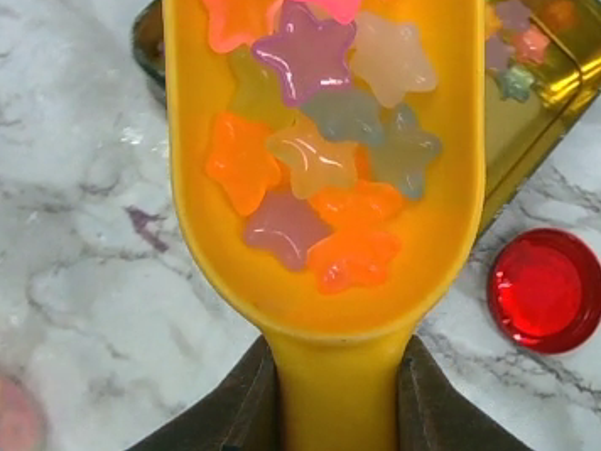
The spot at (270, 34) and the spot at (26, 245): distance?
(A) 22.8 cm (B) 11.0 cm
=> (A)
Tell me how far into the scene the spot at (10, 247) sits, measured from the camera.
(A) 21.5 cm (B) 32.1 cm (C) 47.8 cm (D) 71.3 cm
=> (B)
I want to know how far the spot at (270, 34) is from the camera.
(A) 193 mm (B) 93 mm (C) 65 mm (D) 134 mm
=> (D)
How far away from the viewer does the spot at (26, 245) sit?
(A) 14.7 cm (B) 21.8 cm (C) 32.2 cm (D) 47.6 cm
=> (C)
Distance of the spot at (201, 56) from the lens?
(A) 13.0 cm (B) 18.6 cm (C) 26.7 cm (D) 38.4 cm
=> (A)
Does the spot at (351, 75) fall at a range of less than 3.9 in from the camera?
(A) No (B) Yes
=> (A)
